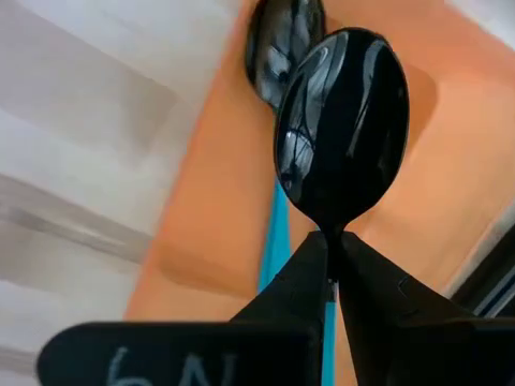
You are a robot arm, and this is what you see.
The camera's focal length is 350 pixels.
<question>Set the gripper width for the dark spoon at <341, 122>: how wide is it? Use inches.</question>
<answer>1.3 in.</answer>
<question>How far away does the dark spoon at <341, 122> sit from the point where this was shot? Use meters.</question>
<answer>0.084 m.</answer>
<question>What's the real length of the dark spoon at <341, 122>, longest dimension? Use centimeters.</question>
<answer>4.8 cm.</answer>
